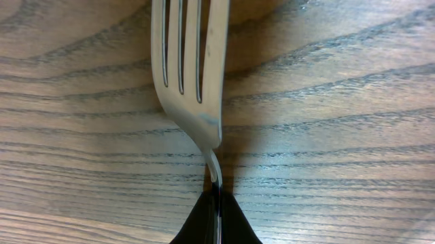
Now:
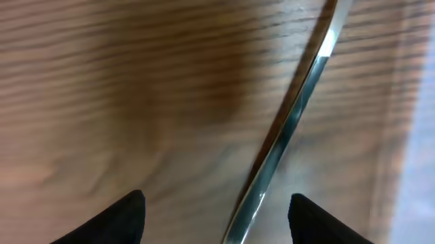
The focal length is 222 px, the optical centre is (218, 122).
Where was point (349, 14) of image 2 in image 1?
out of view
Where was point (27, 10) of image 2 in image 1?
out of view
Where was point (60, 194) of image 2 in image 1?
out of view
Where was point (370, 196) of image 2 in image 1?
out of view
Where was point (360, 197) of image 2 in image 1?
out of view
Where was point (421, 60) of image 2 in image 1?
out of view
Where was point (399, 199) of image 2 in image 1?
out of view
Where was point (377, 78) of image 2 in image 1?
out of view
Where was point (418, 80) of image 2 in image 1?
out of view
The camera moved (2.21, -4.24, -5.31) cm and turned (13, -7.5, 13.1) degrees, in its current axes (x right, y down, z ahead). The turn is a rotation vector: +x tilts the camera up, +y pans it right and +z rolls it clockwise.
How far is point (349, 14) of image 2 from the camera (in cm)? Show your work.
In image 1: out of view, so can't triangulate
Depth by eye ≈ 7.8 cm
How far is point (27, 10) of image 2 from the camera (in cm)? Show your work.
In image 1: out of view, so can't triangulate
Depth by eye ≈ 8.9 cm
